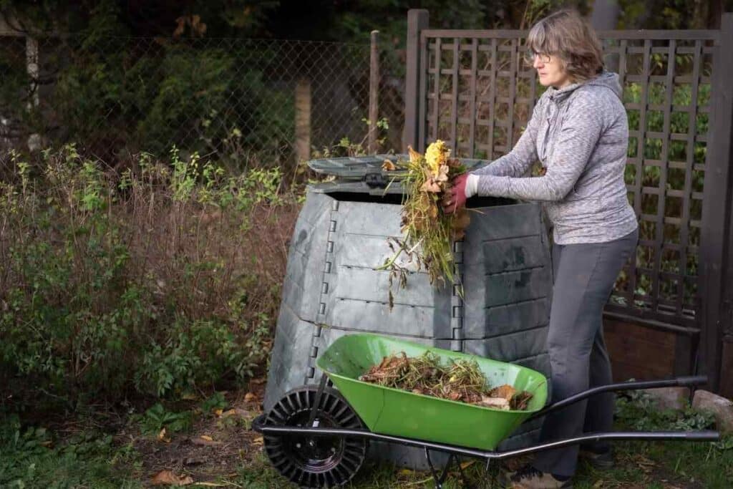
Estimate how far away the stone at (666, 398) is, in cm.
516.0
